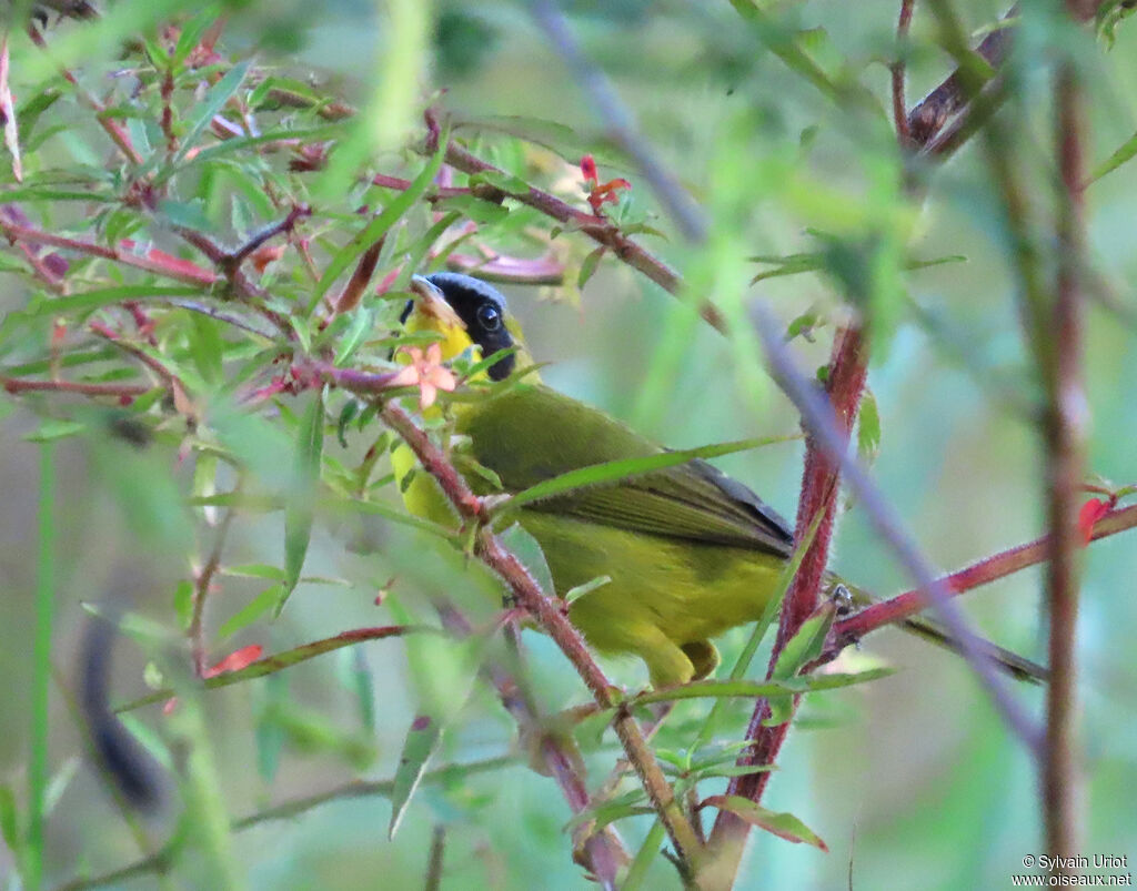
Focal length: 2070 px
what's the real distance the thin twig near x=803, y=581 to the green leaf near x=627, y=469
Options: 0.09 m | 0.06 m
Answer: 0.06 m
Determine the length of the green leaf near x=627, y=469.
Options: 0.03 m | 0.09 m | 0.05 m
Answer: 0.05 m
